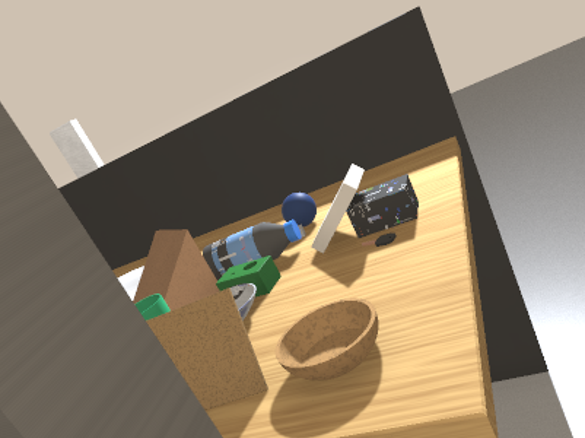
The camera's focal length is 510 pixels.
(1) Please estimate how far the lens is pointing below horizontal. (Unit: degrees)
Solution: 15
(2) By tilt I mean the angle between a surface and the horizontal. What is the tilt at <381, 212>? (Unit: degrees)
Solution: 90
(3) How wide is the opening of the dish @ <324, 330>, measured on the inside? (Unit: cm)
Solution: 9
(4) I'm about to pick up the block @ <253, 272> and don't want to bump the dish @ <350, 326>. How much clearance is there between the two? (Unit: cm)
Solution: 17
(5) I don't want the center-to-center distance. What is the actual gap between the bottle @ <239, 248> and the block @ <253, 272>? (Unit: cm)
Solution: 3
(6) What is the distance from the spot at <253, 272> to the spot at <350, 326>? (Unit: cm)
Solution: 21
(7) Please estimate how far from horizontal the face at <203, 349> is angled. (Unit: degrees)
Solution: 68
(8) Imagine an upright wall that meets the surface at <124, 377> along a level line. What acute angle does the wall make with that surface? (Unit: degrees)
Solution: 0
